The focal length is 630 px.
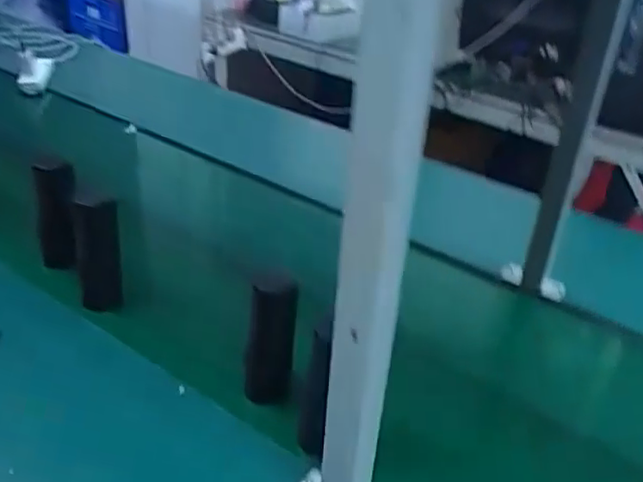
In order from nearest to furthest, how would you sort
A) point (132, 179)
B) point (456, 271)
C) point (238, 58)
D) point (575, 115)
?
point (575, 115), point (456, 271), point (132, 179), point (238, 58)

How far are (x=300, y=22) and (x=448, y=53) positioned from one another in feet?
2.37

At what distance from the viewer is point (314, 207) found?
1281 millimetres

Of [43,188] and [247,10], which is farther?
[247,10]

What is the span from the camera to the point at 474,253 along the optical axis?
1.55 meters

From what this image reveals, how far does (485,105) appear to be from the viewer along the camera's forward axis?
6.509 feet

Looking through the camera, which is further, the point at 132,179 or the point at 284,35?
the point at 284,35

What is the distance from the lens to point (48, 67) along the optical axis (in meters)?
1.95

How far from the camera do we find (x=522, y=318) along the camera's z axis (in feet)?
3.57

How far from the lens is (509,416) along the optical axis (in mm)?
848

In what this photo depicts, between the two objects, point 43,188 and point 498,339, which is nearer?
point 43,188

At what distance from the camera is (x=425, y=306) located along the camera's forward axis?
118.2 centimetres

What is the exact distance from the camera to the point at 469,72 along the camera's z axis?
2.08 m

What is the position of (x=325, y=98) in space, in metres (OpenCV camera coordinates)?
(0.017, -0.513, 2.275)

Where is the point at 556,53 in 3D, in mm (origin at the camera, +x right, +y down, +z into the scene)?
(756, -602, 1987)

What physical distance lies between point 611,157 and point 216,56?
5.256 ft

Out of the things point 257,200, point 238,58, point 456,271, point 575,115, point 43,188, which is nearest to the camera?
point 575,115

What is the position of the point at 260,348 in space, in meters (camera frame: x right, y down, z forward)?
(-0.072, 0.127, 0.756)

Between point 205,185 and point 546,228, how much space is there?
0.82m

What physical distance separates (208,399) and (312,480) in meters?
0.18

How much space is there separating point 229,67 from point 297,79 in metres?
0.38

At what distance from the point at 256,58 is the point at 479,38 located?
90.5 cm

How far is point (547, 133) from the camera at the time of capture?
1.84m
